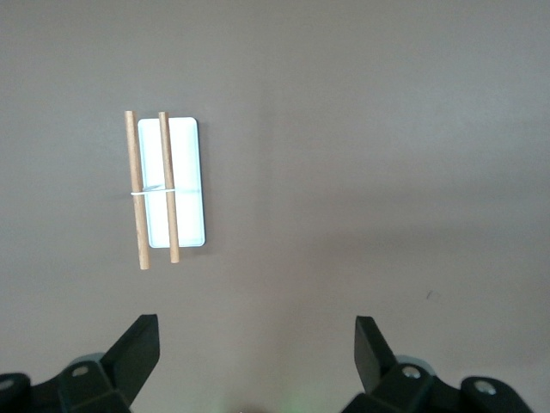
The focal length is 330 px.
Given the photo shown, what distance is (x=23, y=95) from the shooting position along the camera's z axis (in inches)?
23.57

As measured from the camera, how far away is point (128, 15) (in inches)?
22.98

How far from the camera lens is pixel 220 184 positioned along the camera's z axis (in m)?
0.632

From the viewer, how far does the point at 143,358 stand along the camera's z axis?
5.40 inches

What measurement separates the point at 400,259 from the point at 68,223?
0.653 m

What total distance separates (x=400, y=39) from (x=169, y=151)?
45.9 cm

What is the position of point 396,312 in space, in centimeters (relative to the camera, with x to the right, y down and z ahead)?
(24.5, 21.1, 68.3)

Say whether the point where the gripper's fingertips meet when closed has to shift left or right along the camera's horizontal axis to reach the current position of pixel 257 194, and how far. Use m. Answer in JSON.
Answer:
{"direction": "left", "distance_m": 0.028}

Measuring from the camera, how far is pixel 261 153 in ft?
2.055

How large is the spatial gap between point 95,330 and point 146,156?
0.370 m

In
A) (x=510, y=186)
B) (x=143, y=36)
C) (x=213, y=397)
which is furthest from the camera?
(x=213, y=397)

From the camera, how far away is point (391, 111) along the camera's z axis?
622mm

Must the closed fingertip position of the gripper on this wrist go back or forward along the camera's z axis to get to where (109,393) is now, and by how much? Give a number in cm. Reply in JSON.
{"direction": "back", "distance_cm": 7.2}

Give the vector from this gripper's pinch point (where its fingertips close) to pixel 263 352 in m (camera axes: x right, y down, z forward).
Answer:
(-0.019, 0.232, 0.523)

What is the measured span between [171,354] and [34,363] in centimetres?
27.8

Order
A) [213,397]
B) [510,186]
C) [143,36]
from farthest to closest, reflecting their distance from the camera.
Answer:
[213,397] → [510,186] → [143,36]

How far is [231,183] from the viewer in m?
0.633

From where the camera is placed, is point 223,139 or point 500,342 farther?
point 500,342

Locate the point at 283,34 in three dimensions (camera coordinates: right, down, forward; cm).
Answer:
(1.0, -31.5, 59.6)

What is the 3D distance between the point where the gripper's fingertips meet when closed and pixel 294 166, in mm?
492

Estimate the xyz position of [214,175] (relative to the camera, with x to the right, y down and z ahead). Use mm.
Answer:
(-119, -65, 630)

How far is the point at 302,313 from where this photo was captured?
0.677 meters

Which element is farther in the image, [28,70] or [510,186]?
[510,186]

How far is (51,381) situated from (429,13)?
730mm

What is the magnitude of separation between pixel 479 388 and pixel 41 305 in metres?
0.784

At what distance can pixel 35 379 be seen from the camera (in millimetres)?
681
